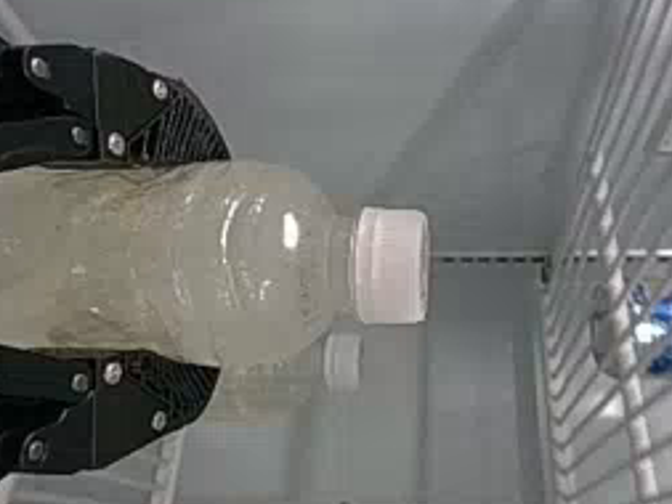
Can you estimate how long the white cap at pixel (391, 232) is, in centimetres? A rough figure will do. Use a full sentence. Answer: The estimate for the length of the white cap at pixel (391, 232) is 3 centimeters.
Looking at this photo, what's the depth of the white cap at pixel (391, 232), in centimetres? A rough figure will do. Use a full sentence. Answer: The camera sees the white cap at pixel (391, 232) at a depth of 15 centimeters.
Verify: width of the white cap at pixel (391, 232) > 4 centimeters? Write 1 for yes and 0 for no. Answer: 0
